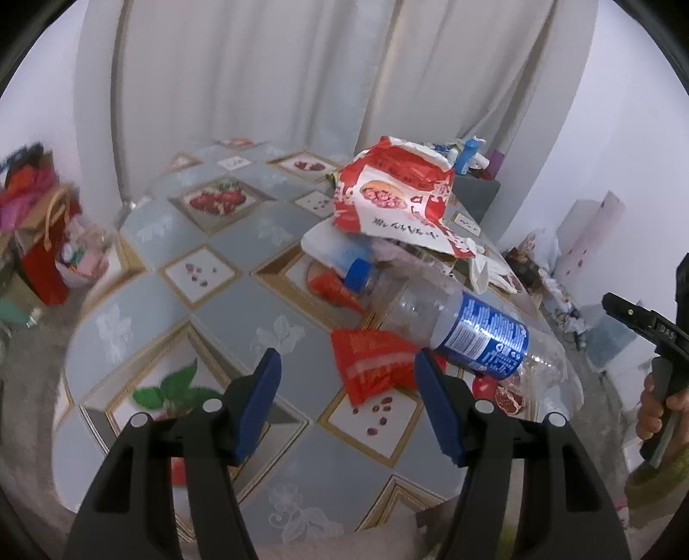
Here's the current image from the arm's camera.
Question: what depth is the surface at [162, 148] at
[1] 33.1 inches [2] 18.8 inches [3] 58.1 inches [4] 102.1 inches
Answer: 1

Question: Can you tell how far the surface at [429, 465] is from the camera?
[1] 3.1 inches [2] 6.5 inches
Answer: 2

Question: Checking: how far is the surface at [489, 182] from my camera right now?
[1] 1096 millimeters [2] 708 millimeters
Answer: 1

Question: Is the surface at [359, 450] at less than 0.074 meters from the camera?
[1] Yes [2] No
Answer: 2

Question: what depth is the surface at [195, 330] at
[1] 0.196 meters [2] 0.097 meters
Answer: 1

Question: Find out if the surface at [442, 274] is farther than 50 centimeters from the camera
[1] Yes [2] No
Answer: 2

